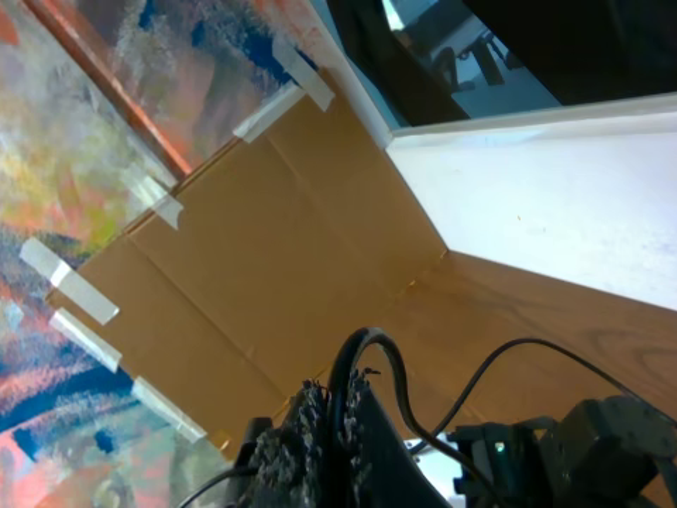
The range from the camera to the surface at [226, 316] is 110.7cm.
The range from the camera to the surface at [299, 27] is 104.9cm.
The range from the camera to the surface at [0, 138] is 85.9cm.
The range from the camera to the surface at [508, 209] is 95.4cm.
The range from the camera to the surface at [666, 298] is 78.0cm.
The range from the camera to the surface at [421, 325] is 114.3cm.
